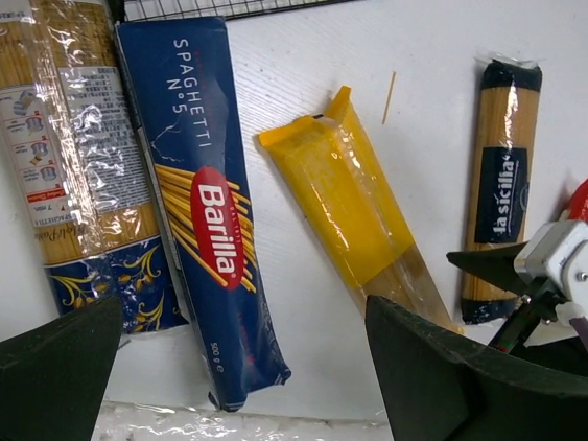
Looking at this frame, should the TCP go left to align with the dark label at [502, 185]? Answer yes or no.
No
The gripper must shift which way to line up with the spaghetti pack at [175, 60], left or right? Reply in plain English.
Relative to my fingers, the spaghetti pack at [175, 60] is on my left.
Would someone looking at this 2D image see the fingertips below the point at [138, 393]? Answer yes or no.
No.
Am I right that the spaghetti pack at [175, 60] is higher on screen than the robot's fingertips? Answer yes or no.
Yes.
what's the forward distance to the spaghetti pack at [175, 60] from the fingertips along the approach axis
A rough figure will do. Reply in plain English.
The gripper's remaining advance to be level with the spaghetti pack at [175, 60] is 0.18 m.
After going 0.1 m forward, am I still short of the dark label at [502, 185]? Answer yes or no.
Yes
